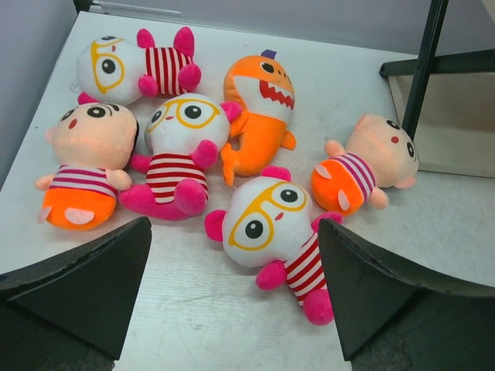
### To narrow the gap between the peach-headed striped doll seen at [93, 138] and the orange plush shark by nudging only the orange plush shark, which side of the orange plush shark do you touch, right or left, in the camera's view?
Right.

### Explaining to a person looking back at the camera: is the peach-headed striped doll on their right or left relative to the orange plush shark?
Right.

